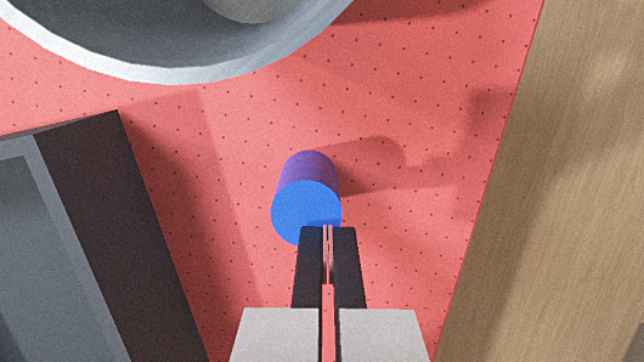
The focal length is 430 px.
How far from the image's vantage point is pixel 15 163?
19.4 cm

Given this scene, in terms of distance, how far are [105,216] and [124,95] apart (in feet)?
0.19

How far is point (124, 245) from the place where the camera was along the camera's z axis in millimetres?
172

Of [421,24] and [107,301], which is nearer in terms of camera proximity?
[107,301]

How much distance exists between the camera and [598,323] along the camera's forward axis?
3.120 feet

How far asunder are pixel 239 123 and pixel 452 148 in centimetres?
9.8

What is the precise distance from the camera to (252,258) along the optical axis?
0.697 feet

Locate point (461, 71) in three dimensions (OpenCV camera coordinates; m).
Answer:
(0.061, -0.048, 0.186)

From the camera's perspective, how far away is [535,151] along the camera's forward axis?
2.734 feet

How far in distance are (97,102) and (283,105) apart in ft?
0.27

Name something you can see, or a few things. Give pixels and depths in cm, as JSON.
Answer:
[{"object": "cylinder", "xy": [305, 196], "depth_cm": 15.2}, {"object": "bin", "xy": [30, 286], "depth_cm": 21.3}]

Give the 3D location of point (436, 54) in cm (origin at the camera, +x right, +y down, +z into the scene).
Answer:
(4.9, -5.4, 18.4)

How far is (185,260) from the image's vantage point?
21.2cm

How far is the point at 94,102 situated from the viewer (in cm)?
18.9

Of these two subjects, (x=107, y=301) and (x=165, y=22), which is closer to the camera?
(x=165, y=22)

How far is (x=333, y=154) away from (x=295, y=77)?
0.04 metres

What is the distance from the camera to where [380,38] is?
0.598 ft
